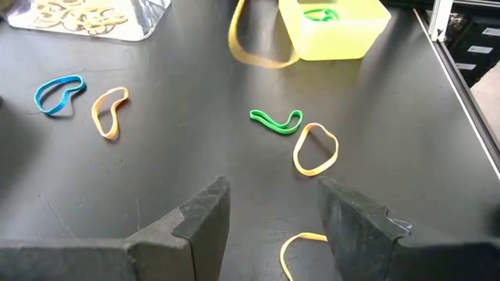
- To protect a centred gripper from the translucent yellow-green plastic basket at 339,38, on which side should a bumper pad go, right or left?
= right
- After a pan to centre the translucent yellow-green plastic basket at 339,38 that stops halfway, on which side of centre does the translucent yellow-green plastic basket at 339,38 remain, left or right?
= right
